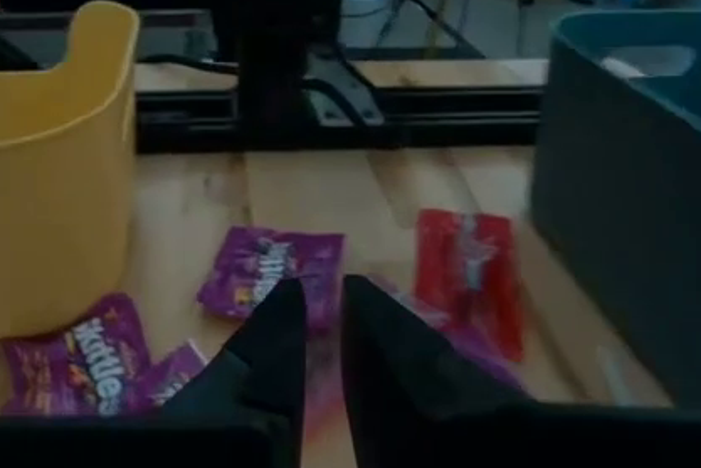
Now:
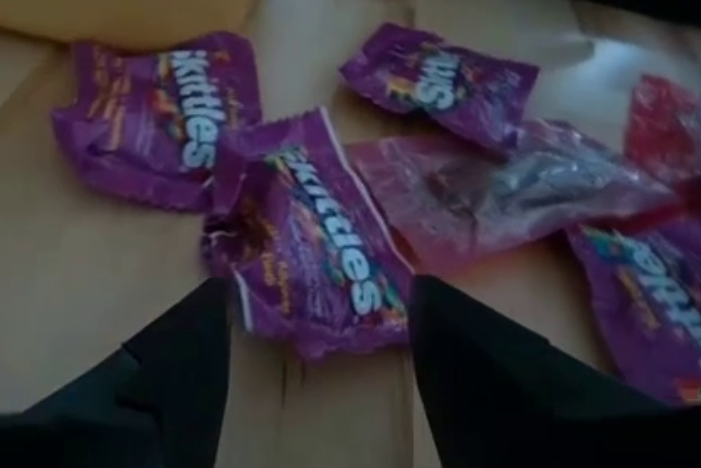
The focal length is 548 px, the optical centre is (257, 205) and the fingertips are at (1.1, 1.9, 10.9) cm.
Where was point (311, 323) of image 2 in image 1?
out of view
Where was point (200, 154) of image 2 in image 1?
[112, 406]
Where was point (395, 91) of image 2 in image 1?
[241, 299]
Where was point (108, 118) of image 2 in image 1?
[40, 407]
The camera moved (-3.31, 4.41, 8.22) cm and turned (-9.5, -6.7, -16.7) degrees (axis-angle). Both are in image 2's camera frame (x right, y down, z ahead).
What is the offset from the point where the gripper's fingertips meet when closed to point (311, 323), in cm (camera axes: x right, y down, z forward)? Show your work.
Same point in image 1: out of view, so can't triangulate
Depth by eye: about 12.0 cm
Right of the camera = (x - centre x) * depth / focal length = (311 - 257) * 12.0 / 548 = 1.2 cm
Down from the camera = (y - centre y) * depth / focal length = (323 - 205) * 12.0 / 548 = 2.6 cm
Offset = (right, down, depth) - fingertips = (1.2, 2.6, 12.0) - (1.1, 1.9, 10.9) = (0.1, 0.7, 1.1) cm
Would the fingertips close on that exact spot? maybe
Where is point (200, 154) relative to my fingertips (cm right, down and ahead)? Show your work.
Same point in image 1: (112, 406)
Lens distortion: small
With the camera's turn undone = (112, 406) rotated by (9.5, 6.7, 16.7) degrees = (147, 268)
Parallax in y = 268 - 154 = 114 px
Pixels from centre = 268 - 205 = 63 px
Depth = (focal length * move down - pixels from centre * move ahead) / parallax = (548 * 4.41 - 63 * 8.22) / 114 = (2416.68 - 517.86) / 114 = 1898.82 / 114 = 16.7 cm
Right of the camera = (x - centre x) * depth / focal length = (200 - 257) * 16.7 / 548 = -1.7 cm
Down from the camera = (y - centre y) * depth / focal length = (154 - 205) * 16.7 / 548 = -1.6 cm
Offset = (right, down, depth) - fingertips = (-1.7, -1.6, 16.7) - (1.1, 1.9, 10.9) = (-2.8, -3.5, 5.8) cm
Would the fingertips close on that exact spot? no
